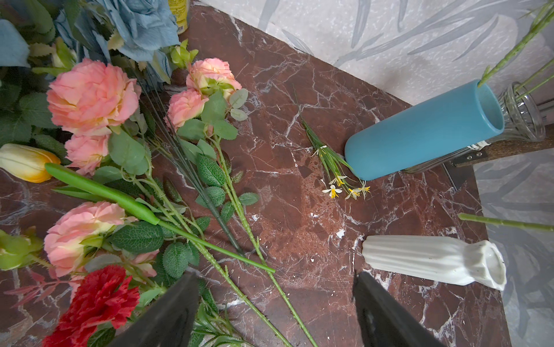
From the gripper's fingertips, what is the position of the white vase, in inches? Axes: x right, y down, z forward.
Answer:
(8.7, 2.4, 6.8)
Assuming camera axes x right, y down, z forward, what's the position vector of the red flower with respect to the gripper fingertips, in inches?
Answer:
(-5.4, 1.8, 2.4)
